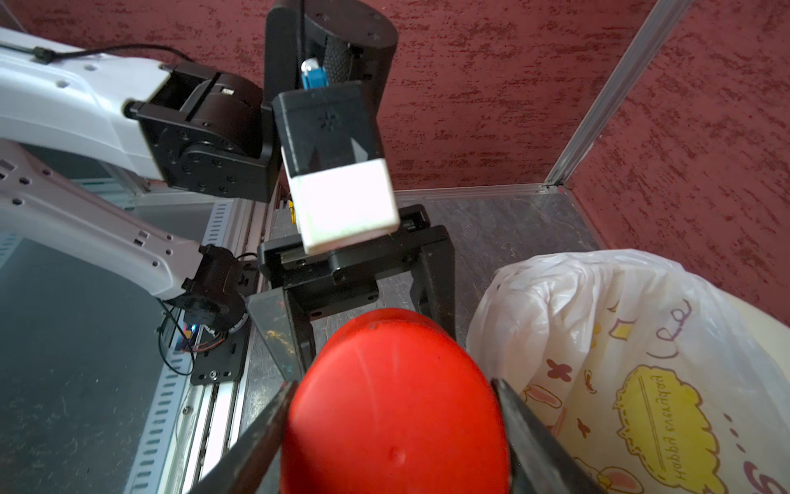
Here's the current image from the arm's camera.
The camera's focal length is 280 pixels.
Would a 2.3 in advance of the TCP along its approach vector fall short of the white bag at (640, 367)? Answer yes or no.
yes
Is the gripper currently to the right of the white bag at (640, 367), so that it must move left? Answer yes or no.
no
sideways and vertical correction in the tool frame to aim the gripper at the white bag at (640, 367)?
8.7 in right and 4.6 in down
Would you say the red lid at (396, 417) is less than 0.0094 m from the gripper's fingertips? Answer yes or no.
no
